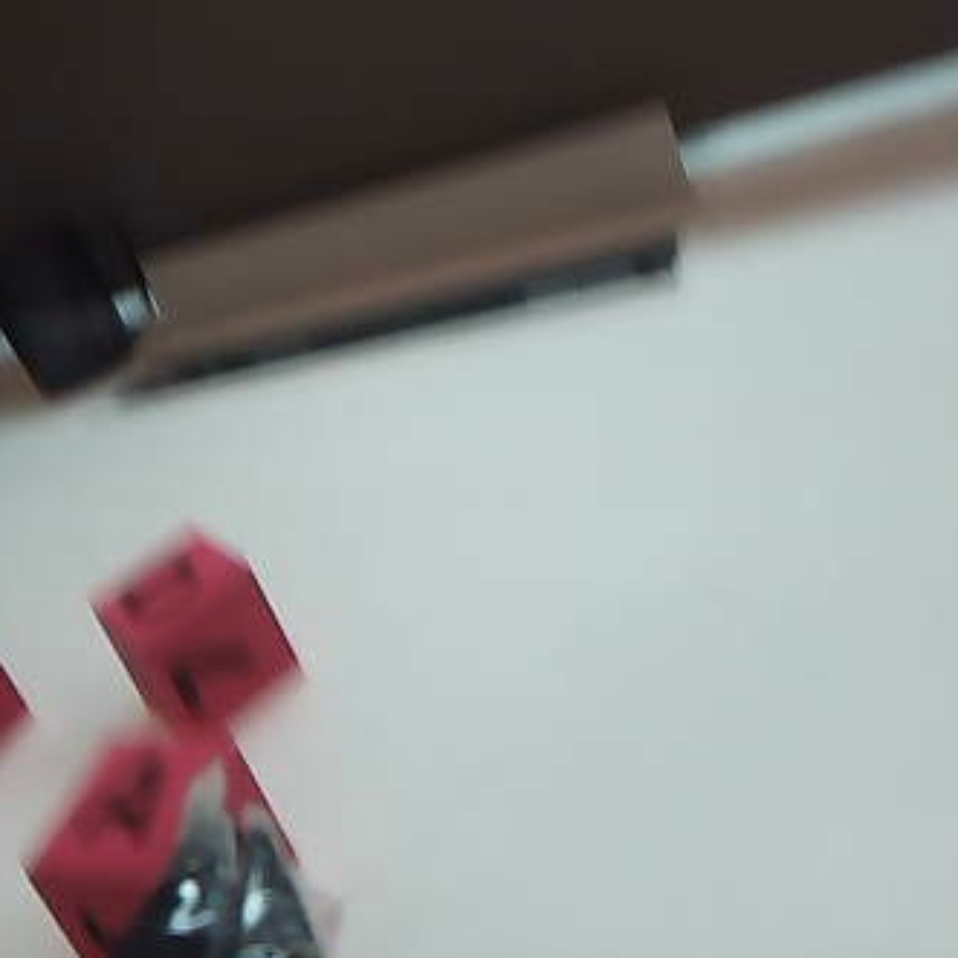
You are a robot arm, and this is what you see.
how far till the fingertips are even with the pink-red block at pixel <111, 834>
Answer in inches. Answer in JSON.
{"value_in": 7.5}
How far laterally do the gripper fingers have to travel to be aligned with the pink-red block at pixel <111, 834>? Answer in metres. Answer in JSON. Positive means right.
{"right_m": -0.067}
